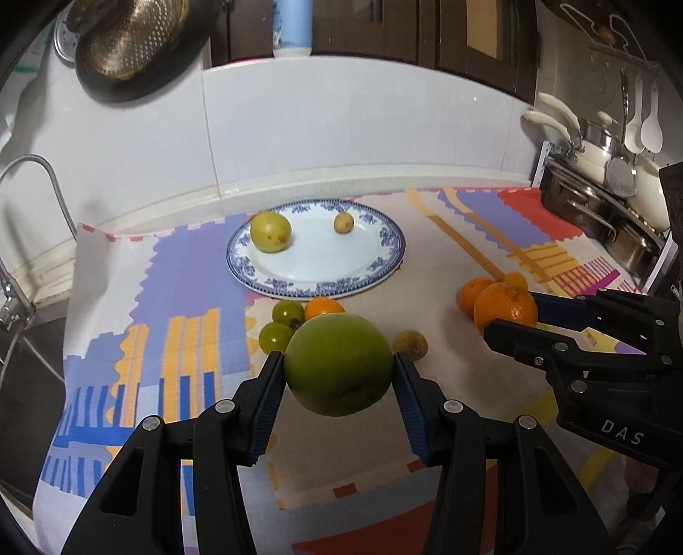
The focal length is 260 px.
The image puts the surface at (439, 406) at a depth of 7.5 cm.
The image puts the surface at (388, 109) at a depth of 34.3 cm.
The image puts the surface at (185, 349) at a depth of 20.8 cm.
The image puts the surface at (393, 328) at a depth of 22.8 cm.
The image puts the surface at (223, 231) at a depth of 34.8 cm.
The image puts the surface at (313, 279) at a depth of 27.4 cm.
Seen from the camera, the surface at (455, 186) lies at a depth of 46.0 cm.
